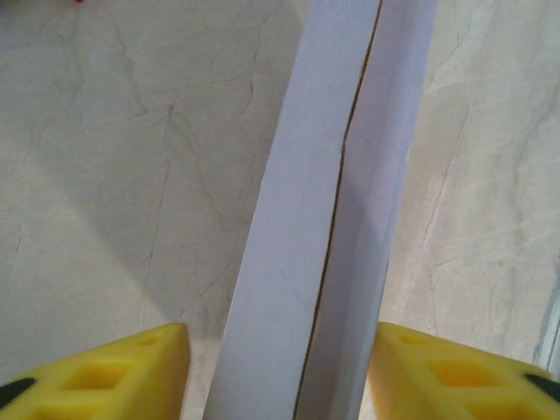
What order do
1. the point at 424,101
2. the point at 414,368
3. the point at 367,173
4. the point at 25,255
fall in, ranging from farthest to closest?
the point at 424,101
the point at 25,255
the point at 367,173
the point at 414,368

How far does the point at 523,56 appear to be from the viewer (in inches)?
9.76

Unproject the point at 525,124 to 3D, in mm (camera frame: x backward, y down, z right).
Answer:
(-242, -60, 172)

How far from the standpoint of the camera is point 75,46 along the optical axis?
22.3cm

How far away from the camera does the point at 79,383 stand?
2.66 inches

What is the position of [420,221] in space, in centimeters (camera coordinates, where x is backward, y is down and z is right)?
(-22.7, 0.7, 9.2)

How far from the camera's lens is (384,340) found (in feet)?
0.268

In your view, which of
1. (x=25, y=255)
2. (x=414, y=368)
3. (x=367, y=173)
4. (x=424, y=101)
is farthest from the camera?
(x=424, y=101)

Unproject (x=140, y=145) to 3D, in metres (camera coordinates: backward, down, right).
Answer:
(-0.219, -0.041, -0.090)

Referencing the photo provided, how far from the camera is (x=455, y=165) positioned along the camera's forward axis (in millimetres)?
234

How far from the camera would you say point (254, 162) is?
0.732 ft

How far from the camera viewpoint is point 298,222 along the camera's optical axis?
0.286 ft

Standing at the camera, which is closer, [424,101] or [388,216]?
[388,216]

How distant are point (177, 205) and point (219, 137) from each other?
52 millimetres

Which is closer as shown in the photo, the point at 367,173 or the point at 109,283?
the point at 367,173

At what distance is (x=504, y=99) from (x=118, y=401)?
0.933 feet

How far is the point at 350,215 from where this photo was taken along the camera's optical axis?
0.086 m

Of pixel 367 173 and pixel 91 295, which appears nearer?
pixel 367 173

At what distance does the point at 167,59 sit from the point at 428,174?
0.626ft

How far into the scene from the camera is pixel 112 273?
0.208 meters

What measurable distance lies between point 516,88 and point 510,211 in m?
0.089

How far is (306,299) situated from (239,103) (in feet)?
0.574

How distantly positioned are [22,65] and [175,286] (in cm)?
17.4
